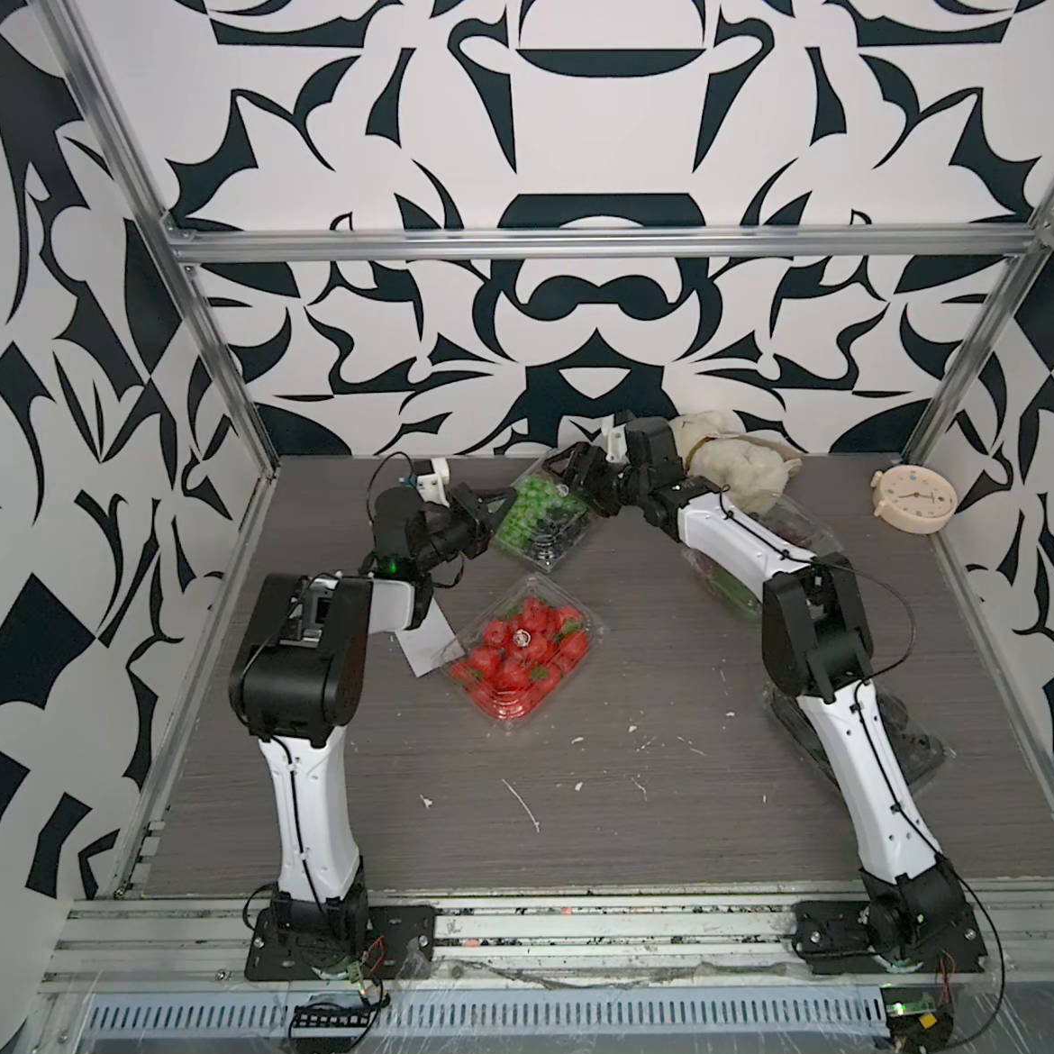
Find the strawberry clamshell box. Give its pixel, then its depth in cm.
(539, 640), 91.4 cm
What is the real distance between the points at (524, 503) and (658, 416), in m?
0.27
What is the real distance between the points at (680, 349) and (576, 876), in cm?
78.5
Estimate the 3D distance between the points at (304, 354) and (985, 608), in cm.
116.8
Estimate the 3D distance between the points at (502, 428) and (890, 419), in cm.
69.1
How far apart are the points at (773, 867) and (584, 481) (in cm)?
53.2
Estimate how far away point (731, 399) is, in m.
1.18
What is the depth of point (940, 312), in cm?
104.8
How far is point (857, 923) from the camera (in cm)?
76.3
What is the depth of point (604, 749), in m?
0.90
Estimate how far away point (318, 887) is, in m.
0.63
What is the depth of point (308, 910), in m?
0.64
